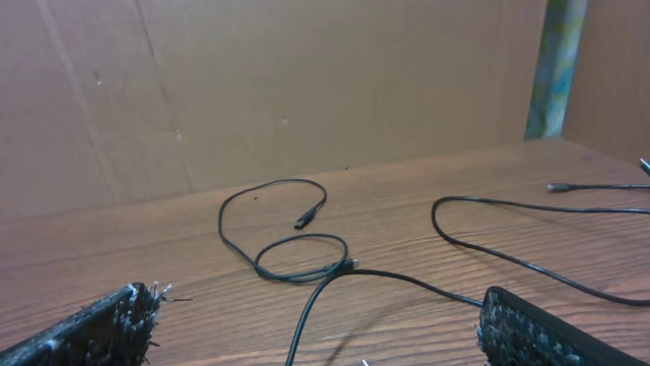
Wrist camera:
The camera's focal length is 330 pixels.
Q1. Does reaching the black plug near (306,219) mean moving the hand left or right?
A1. Should be left.

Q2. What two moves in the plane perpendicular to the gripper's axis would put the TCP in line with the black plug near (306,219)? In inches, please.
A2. You'd move 1.0 in left and 7.0 in down.

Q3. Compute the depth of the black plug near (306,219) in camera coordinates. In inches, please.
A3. Somewhere near 18.9 in.

